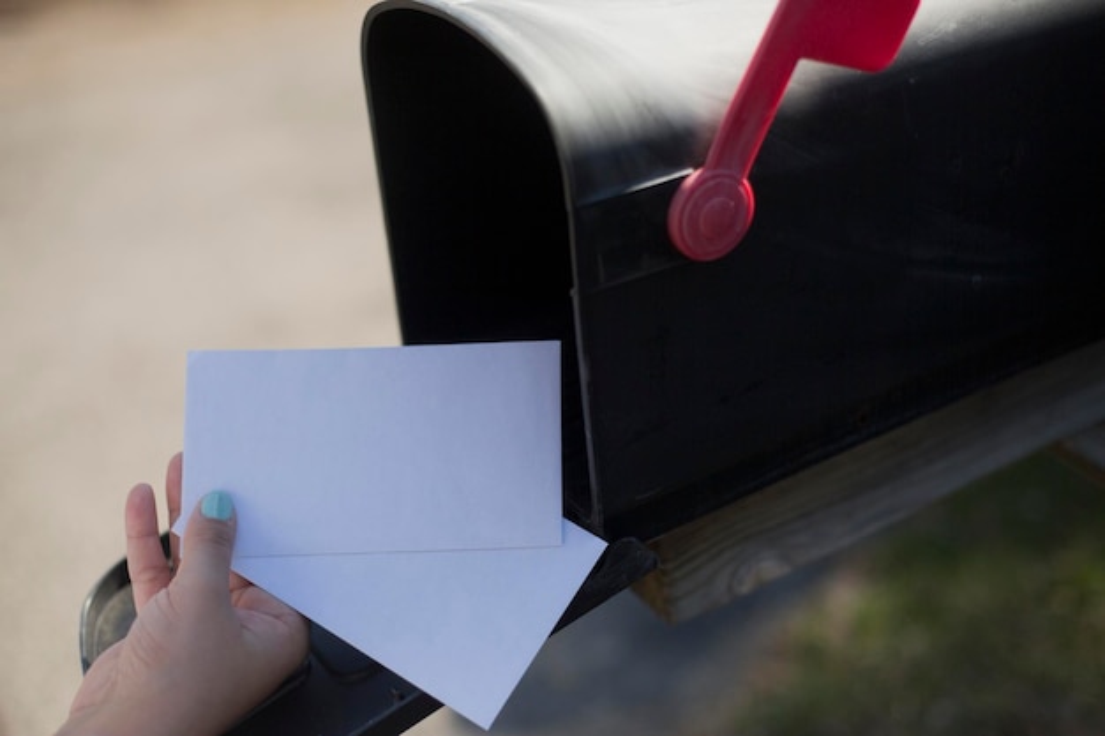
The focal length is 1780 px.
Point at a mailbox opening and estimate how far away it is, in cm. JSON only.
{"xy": [473, 203], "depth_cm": 79.8}
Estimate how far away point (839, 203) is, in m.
0.686
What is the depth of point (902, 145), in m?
0.693
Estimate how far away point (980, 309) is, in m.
0.755
